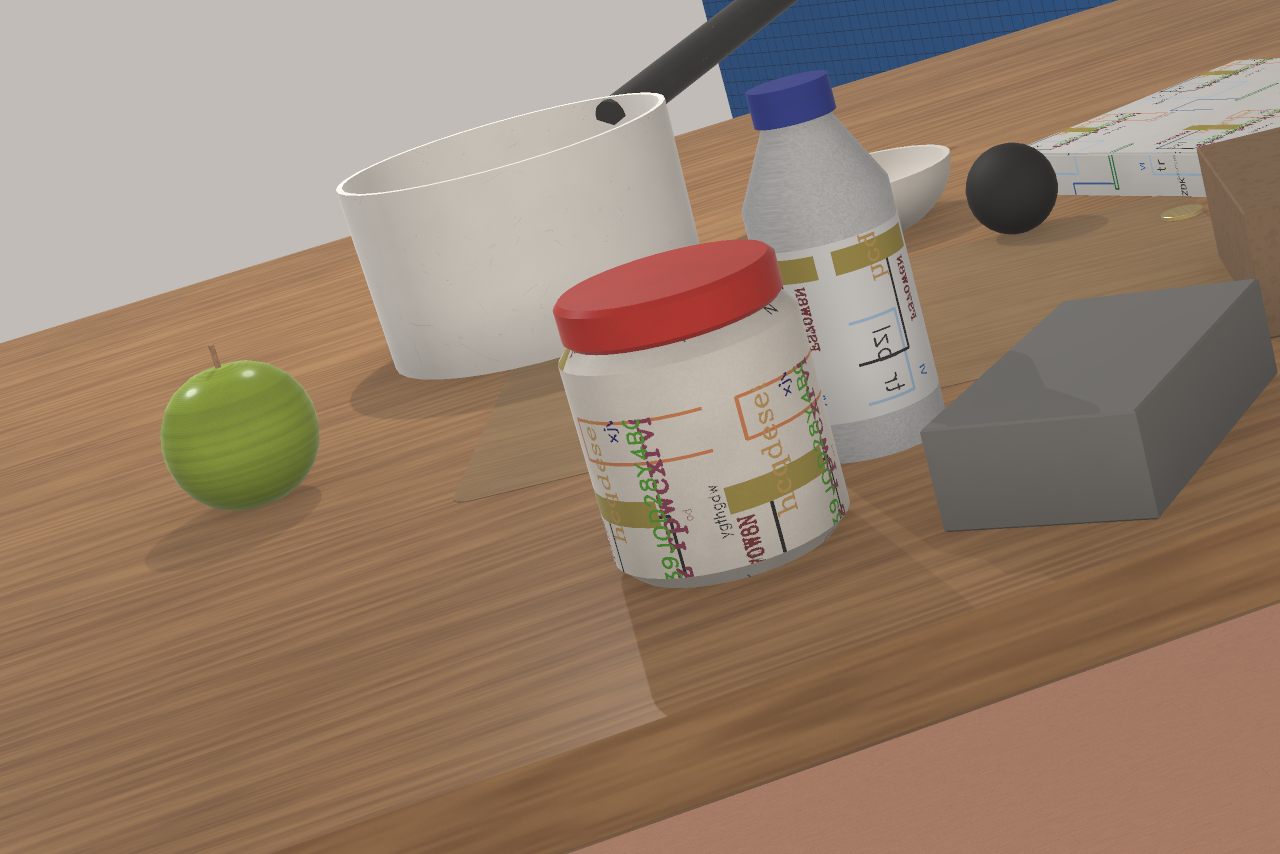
Need the farther of the bottle @ (842, 267) and the ball @ (1011, 188) from the camera. -> ball
how far away is the spot at (803, 76) from the camera in this shot
(Unit: cm) -> 84.5
How far away does the coin @ (1182, 212) sit from the point where this was shot in cm? -> 106.7
If I'm looking through this camera, how far away is the pot @ (531, 218) in cm? -> 111.3
